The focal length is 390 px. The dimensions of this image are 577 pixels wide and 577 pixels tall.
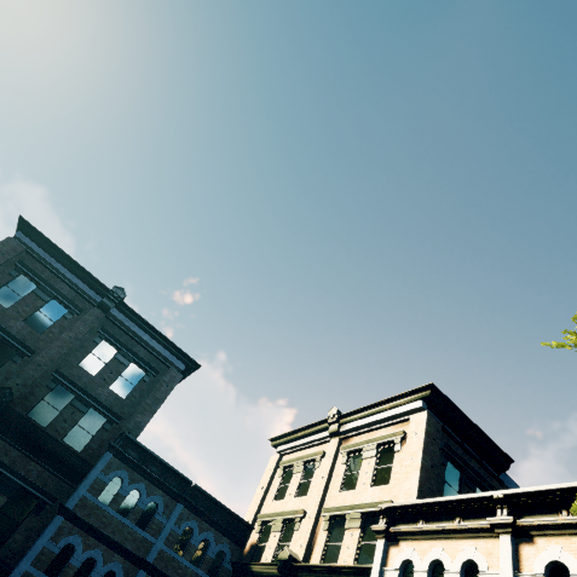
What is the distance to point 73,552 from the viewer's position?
1437cm

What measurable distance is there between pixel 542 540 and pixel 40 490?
1708cm

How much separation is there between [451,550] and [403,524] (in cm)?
192

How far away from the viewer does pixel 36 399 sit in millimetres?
16535

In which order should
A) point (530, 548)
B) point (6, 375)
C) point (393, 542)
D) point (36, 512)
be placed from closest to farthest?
1. point (530, 548)
2. point (393, 542)
3. point (36, 512)
4. point (6, 375)

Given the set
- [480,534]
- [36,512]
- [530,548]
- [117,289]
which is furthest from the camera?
[117,289]

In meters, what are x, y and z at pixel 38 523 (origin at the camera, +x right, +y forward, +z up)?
(-9.80, 14.56, -9.22)

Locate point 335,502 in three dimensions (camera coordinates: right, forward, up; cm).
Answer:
(199, 1604, -913)

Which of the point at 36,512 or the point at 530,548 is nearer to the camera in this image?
the point at 530,548

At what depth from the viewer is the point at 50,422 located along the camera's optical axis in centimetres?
1648

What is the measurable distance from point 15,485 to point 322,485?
12.5 meters

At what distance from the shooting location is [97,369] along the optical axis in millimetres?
18762

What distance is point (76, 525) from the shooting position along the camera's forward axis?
14.7 meters

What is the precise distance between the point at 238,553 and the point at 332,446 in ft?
21.8

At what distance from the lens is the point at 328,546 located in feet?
48.3

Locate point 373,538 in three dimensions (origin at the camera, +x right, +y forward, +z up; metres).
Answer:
(3.00, 13.40, -8.93)

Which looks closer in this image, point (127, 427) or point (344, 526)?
point (344, 526)

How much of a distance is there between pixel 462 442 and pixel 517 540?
747cm

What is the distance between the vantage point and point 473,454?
16.1 meters

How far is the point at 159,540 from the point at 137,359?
27.5ft

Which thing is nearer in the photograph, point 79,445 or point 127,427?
point 79,445

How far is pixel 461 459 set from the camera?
15464mm

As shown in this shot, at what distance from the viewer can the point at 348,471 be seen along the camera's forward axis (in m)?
17.1
